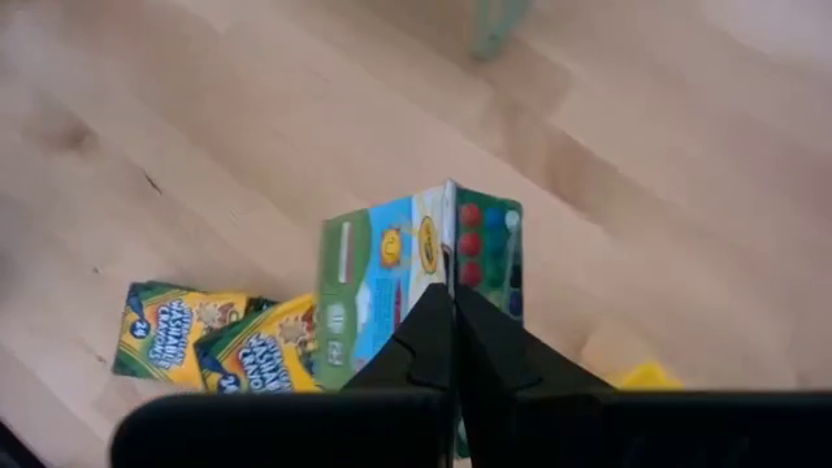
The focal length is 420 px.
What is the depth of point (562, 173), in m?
0.332
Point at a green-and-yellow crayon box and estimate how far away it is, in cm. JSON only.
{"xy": [174, 313], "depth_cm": 32.4}
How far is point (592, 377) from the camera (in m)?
0.062
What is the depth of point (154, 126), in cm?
37.8
